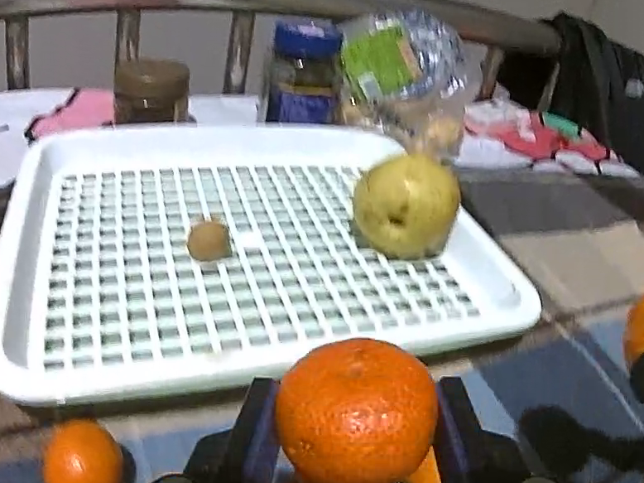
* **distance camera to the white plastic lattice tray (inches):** 10
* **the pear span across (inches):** 3
